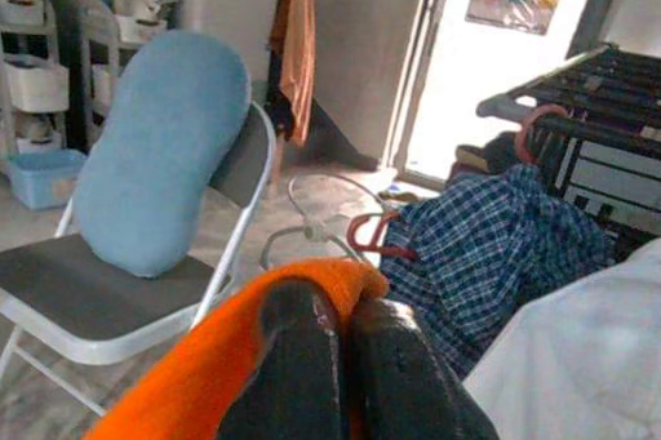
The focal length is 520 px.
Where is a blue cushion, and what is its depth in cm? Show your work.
Position in the image: (174, 121)
Edge pixels: (111, 262), (208, 37)
Apparent size = √((208 − 111)² + (262 − 37)²) = 245 px
True size ≈ 45.9 cm
Depth = focal length × true size / apparent size = 520 × 45.9 / 245 = 97.4 cm
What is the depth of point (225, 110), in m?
0.94
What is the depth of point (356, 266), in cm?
9.8
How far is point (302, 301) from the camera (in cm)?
8.4
